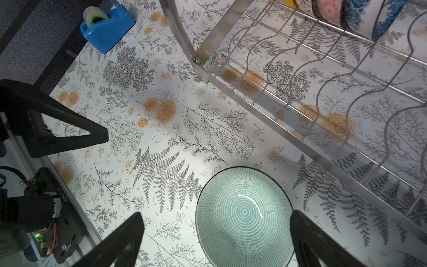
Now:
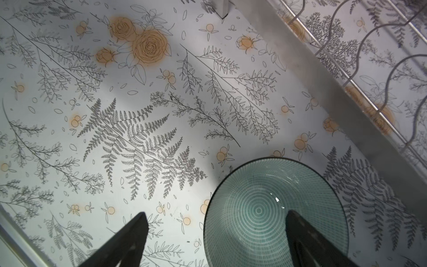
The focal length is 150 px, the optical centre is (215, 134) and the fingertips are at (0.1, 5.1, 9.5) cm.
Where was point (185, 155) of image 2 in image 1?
[191, 176]
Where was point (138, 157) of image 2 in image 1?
[163, 182]
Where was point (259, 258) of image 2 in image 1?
[246, 248]
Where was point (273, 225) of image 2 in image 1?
[257, 223]
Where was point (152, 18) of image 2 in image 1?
[166, 94]
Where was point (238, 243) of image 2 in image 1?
[231, 239]
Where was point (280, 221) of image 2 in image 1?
[262, 219]
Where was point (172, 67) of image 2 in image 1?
[179, 121]
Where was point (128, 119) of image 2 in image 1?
[156, 158]
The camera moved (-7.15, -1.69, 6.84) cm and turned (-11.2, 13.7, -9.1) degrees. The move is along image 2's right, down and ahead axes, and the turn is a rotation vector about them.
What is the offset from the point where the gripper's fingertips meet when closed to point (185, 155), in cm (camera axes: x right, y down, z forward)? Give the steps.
In image 1: (191, 176)
Lens distortion: small
Without the rotation = (191, 176) rotated by (11.2, -13.7, 9.1) degrees = (149, 140)
Disparity in x = 149 - 185 = -36 px
Pixels from centre = 149 - 215 = -66 px
Depth = (focal length * move right - pixels from centre * move ahead) / disparity = (150 * (-7.15) - (-66) * 6.84) / (-36) = (-1072.5 - (-451.44)) / (-36) = -621.06 / (-36) = 17.3 cm
Right of the camera: about -3.4 cm
Down from the camera: about 2.2 cm
Offset = (right, down, depth) - fingertips = (-3.4, 2.2, 17.3) - (0.1, 5.1, 9.5) = (-3.5, -2.9, 7.8) cm
If I closed now, would that point be between the fingertips? no
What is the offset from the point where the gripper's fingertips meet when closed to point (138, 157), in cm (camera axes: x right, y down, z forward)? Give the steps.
In image 1: (163, 182)
Lens distortion: small
Without the rotation = (163, 182) rotated by (11.2, -13.7, 9.1) degrees = (116, 143)
Disparity in x = 116 - 138 = -22 px
Pixels from centre = 116 - 215 = -99 px
Depth = (focal length * move right - pixels from centre * move ahead) / disparity = (150 * (-7.15) - (-99) * 6.84) / (-22) = (-1072.5 - (-677.16)) / (-22) = -395.34 / (-22) = 18.0 cm
Right of the camera = (x - centre x) * depth / focal length = (138 - 215) * 18.0 / 150 = -9.2 cm
Down from the camera = (y - centre y) * depth / focal length = (157 - 134) * 18.0 / 150 = 2.8 cm
Offset = (right, down, depth) - fingertips = (-9.2, 2.8, 18.0) - (0.1, 5.1, 9.5) = (-9.3, -2.3, 8.5) cm
If I closed now, would that point be between the fingertips? no
